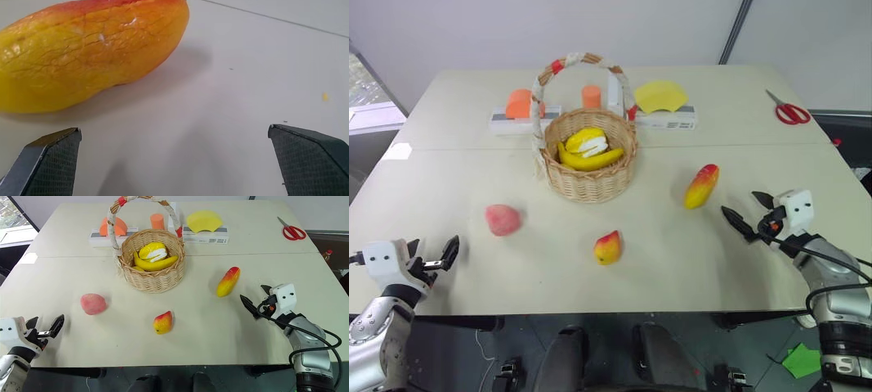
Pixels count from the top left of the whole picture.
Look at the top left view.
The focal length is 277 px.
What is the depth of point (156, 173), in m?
0.124
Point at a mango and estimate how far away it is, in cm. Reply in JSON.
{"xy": [80, 48], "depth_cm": 11.8}
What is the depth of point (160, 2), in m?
0.132
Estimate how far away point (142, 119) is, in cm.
13.9
